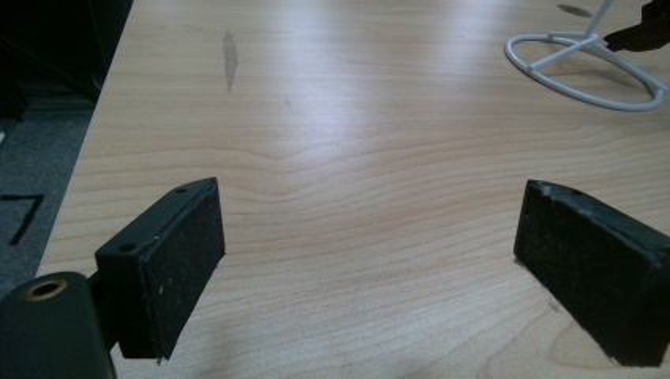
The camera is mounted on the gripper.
Give an estimate of the distance between the point at <380, 106> and the point at <312, 305>. I need it in cm.
=> 14.5 cm
Need depth of the point at <62, 56> from the camera. I need it in cm.
=> 107.1 cm
Determine whether the point at <380, 106> is positioned at a distance of less than 40 cm from the camera.
=> yep
